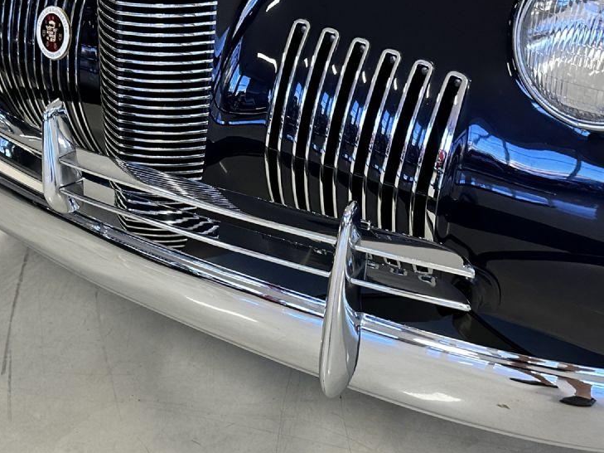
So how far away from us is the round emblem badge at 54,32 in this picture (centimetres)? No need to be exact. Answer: 231 centimetres
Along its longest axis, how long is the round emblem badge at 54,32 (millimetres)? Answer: 100 millimetres
